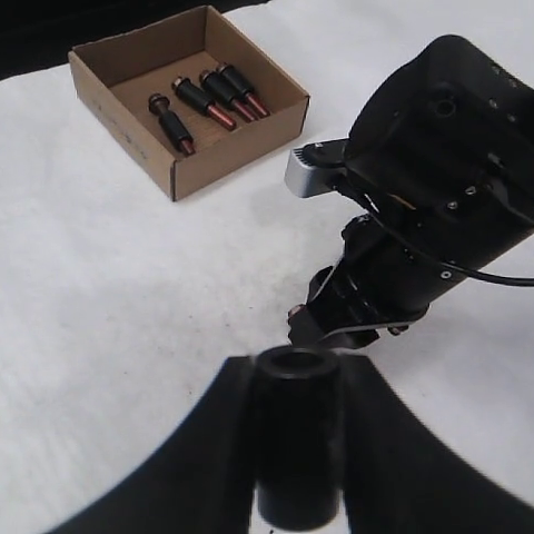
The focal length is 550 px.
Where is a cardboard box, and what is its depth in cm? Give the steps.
Pixel: (117, 71)
Edge pixels: (136, 30), (250, 161)
Size in pixels = sqrt((250 - 136)**2 + (161 - 30)**2) = 174 px
Real size ~ 16.4 cm
Distance from the camera = focal length * real size / size in pixels = 550 * 16.4 / 174 = 51.8 cm
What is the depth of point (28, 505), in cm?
32.2
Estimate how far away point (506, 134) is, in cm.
23.0
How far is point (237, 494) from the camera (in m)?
0.084
